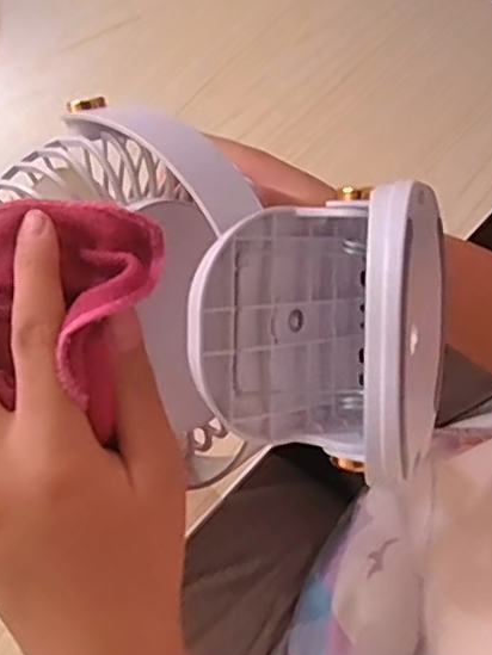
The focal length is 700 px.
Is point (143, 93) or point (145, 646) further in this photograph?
point (143, 93)

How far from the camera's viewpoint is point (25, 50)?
51.8cm

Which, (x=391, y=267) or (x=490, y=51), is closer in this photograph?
(x=391, y=267)

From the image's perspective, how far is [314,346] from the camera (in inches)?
9.74

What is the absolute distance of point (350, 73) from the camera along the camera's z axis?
0.52m

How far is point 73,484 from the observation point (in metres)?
0.23

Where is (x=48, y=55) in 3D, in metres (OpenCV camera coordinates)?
(-0.152, -0.210, 0.520)

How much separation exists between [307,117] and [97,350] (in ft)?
1.17

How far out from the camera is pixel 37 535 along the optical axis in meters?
0.23

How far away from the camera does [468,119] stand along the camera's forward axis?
495 millimetres

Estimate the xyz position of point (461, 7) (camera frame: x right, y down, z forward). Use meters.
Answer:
(0.156, -0.231, 0.482)

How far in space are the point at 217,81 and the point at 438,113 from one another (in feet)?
0.56

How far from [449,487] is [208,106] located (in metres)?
0.34

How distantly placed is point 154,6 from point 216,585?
42.5 cm

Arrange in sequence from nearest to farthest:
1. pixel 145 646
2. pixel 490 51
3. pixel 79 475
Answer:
pixel 79 475 < pixel 145 646 < pixel 490 51

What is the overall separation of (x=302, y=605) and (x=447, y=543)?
193 mm

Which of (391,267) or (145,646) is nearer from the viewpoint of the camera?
(391,267)

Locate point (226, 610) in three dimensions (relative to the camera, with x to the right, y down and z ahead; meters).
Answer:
(-0.013, 0.182, 0.486)

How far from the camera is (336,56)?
1.693 ft

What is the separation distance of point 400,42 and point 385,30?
0.050ft

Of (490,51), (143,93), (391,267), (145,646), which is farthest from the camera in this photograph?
(143,93)

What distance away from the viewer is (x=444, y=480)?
0.35m

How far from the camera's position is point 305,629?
0.47m
